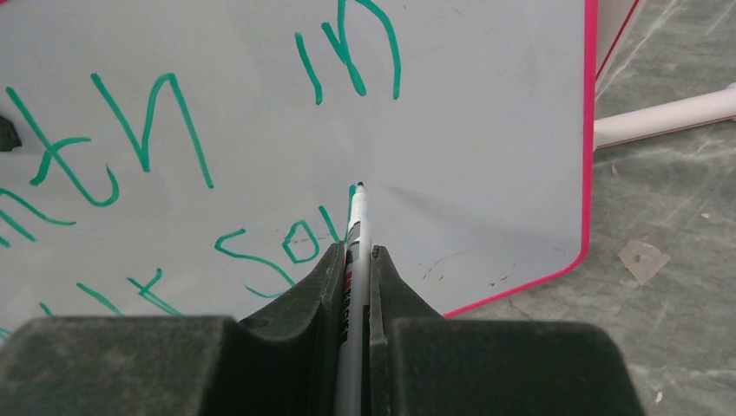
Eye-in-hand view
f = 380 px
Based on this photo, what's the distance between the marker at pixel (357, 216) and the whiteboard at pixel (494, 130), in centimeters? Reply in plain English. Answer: A string stretched from the marker at pixel (357, 216) to the whiteboard at pixel (494, 130) would measure 9.6 cm.
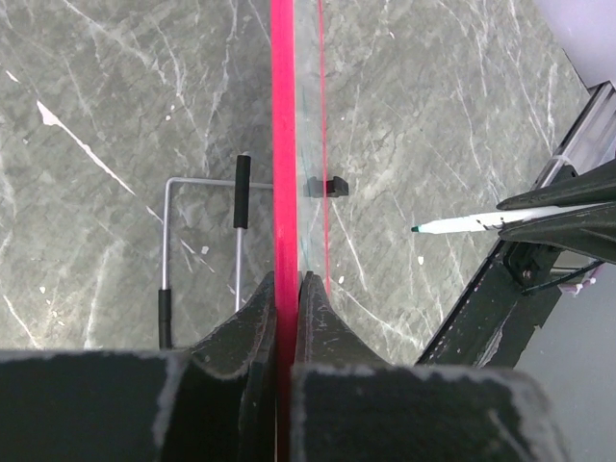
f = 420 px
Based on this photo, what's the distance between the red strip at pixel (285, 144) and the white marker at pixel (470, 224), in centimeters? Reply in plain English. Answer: A string stretched from the red strip at pixel (285, 144) to the white marker at pixel (470, 224) would measure 15.9 cm.
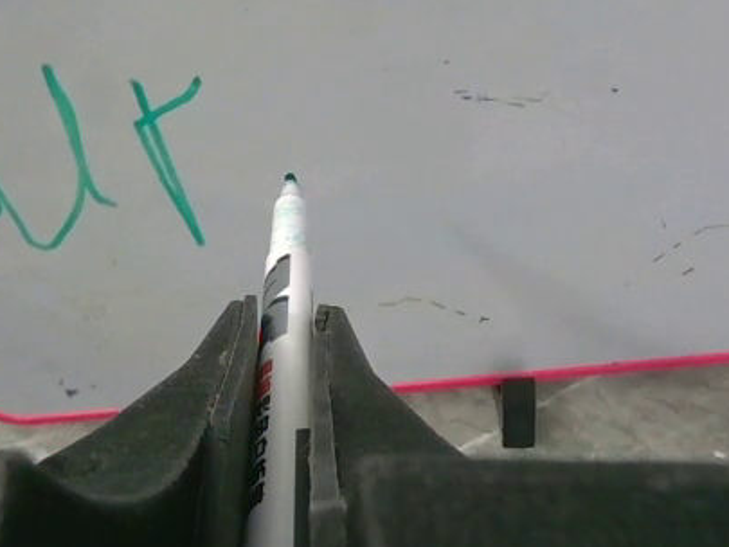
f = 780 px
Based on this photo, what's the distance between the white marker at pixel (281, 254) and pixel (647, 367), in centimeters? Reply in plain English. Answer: A string stretched from the white marker at pixel (281, 254) to pixel (647, 367) would measure 22.6 cm.
